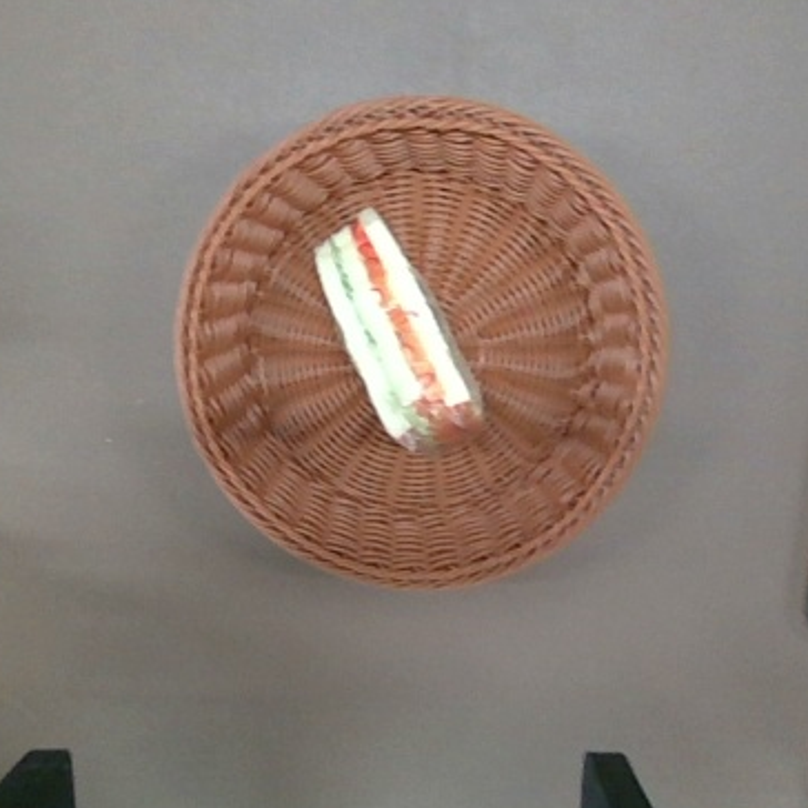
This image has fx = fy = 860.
Input: Can you see the round reddish-brown basket?
Output: Yes.
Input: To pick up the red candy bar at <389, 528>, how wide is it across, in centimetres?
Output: Not in view.
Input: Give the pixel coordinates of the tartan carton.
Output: No tartan carton in view.
Input: How wide is the sandwich, so I know how far to open the claw, in centimetres?
Output: Around 5.2 cm.
